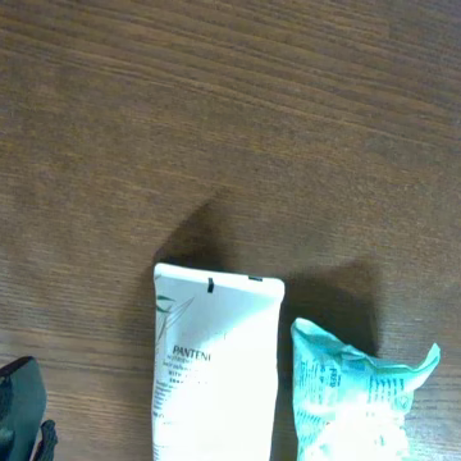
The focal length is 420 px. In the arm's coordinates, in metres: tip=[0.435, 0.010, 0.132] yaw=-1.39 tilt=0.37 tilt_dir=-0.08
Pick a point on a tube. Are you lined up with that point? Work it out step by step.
Tube: pixel (218, 306)
Where the gripper would land: (229, 278)
Gap right in the image ≈ -0.005 m
Gap up in the image ≈ -0.013 m
Image right, in the arm's axes = (cos(yaw), sin(yaw)) = (cos(-1.39), sin(-1.39)) = (0.180, -0.984)
Image up, in the arm's axes = (-sin(yaw), cos(yaw)) = (0.984, 0.180)
Move = gap right × image right + gap up × image up = -0.005 × (0.180, -0.984) + (-0.013) × (0.984, 0.180) = (-0.014, 0.003) m
Goal = tip + move = (0.435, 0.010) + (-0.014, 0.003) = (0.421, 0.013) m
Distance to move = √((-0.014)² + 0.003²) = 0.014 m
Lined up (within 0.02 m)? 0.014 < 0.02, so yes
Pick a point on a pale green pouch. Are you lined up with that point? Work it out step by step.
Pale green pouch: pixel (354, 388)
Where the gripper would land: (229, 278)
Gap right in the image ≈ 0.060 m
Gap up in the image ≈ -0.052 m
Image right, in the arm's axes = (cos(yaw), sin(yaw)) = (cos(-1.39), sin(-1.39)) = (0.180, -0.984)
Image up, in the arm's axes = (-sin(yaw), cos(yaw)) = (0.984, 0.180)
Move = gap right × image right + gap up × image up = 0.060 × (0.180, -0.984) + (-0.052) × (0.984, 0.180) = (-0.040, -0.068) m
Goal = tip + move = (0.435, 0.010) + (-0.040, -0.068) = (0.395, -0.058) m
Distance to move = √((-0.040)² + (-0.068)²) = 0.079 m
Lined up (within 0.02 m)? 0.079 ≥ 0.02, so no
